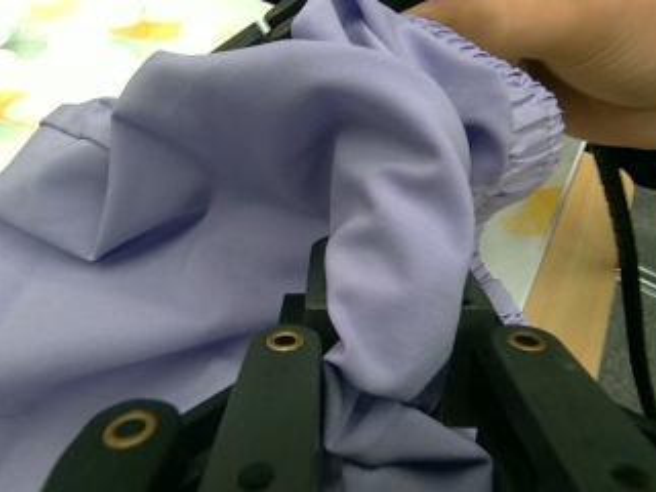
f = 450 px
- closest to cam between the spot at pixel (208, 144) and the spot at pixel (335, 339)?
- The spot at pixel (335, 339)
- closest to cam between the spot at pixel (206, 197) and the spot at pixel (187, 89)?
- The spot at pixel (187, 89)
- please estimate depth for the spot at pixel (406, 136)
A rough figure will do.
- 3 inches
